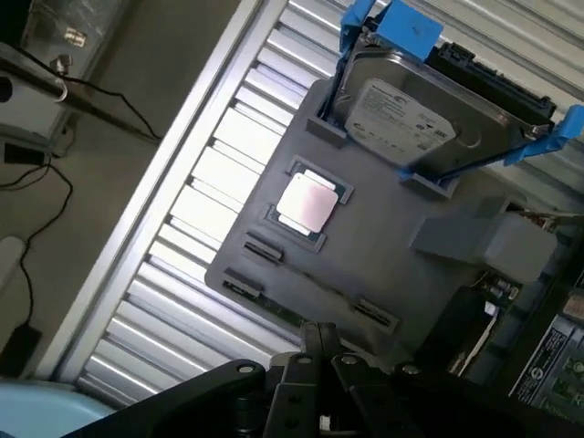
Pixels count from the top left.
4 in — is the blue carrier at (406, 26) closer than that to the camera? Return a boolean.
False
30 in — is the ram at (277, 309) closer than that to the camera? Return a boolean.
True
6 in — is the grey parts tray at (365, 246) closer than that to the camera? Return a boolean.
False
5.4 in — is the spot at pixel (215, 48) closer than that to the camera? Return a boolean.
False
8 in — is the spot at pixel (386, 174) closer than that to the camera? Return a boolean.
False
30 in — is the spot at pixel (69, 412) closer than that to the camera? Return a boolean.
True
